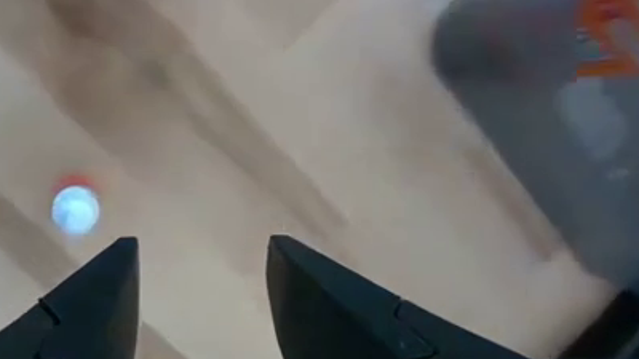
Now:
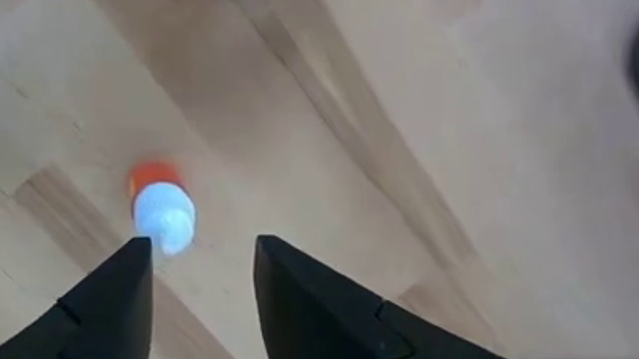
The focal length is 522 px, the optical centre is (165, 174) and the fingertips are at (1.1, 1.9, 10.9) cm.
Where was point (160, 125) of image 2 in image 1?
[74, 148]
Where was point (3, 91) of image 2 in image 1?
out of view
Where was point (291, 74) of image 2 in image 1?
[174, 97]
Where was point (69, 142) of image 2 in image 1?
[2, 168]
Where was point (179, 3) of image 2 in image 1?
[76, 54]
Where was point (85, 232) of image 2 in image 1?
[22, 238]
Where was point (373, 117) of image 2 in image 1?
[243, 125]
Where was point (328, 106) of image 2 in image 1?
[205, 120]
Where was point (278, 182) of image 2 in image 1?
[175, 183]
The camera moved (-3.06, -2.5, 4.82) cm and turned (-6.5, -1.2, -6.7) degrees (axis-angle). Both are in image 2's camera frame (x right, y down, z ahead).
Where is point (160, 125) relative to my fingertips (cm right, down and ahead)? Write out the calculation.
Match in image 1: (74, 148)
Lens distortion: small
With the camera's turn undone = (74, 148) rotated by (6.5, 1.2, 6.7) degrees = (91, 78)
Shift in x = 91 − 160 = -69 px
Pixels from centre = 91 − 165 = -74 px
Depth = (focal length × move right − pixels from centre × move ahead) / shift = (522 × (-3.06) − (-74) × 4.82) / (-69) = (-1597.32 − (-356.68)) / (-69) = -1240.64 / (-69) = 18.0 cm
Right of the camera = (x − centre x) × depth / focal length = (160 − 165) × 18.0 / 522 = -0.2 cm
Down from the camera = (y − centre y) × depth / focal length = (125 − 174) × 18.0 / 522 = -1.7 cm
From the fingertips = (right, down, depth) − fingertips = (-0.2, -1.7, 18.0) − (1.1, 1.9, 10.9) = (-1.3, -3.6, 7.1) cm
Between the fingers? no
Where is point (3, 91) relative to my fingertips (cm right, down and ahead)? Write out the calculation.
Match in image 1: out of view, so can't triangulate
Estimated depth ≈ 16.9 cm
Right of the camera = (x − centre x) × depth / focal length = (3 − 165) × 16.9 / 522 = -5.2 cm
Down from the camera = (y − centre y) × depth / focal length = (91 − 174) × 16.9 / 522 = -2.7 cm
From the fingertips = (right, down, depth) − fingertips = (-5.2, -2.7, 16.9) − (1.1, 1.9, 10.9) = (-6.3, -4.6, 6.0) cm
Between the fingers? no
